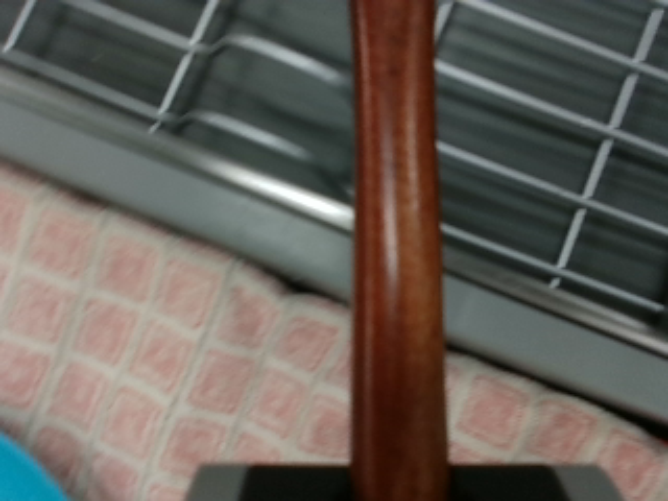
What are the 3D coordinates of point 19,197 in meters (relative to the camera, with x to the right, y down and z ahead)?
(-0.104, -0.017, 0.205)

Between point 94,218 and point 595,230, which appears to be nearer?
point 94,218

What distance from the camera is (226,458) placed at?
0.21 metres

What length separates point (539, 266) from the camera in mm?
255

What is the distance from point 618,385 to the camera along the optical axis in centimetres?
18.4

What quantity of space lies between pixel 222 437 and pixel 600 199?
0.18m

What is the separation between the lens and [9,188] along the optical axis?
0.675 feet

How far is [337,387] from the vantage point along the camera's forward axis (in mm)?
205

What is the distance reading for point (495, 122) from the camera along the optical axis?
0.917ft

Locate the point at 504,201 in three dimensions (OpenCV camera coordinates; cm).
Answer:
(6.9, -2.1, 27.5)

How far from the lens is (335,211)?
18.8 centimetres

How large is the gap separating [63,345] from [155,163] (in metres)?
0.07

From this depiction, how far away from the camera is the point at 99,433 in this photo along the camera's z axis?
0.21 m

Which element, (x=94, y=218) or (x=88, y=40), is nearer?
(x=94, y=218)

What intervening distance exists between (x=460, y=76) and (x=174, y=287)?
0.14m

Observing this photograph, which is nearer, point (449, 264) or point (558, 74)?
point (449, 264)

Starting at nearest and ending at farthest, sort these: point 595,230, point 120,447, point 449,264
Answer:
point 449,264
point 120,447
point 595,230

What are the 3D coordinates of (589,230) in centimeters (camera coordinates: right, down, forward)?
(10.3, -0.8, 27.1)

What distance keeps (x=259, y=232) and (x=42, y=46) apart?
17.6 centimetres

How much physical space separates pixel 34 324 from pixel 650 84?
10.21 inches

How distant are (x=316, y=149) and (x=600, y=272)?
13.2 cm

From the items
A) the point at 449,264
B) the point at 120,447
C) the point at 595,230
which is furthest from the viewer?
the point at 595,230

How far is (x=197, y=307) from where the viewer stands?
0.20 meters
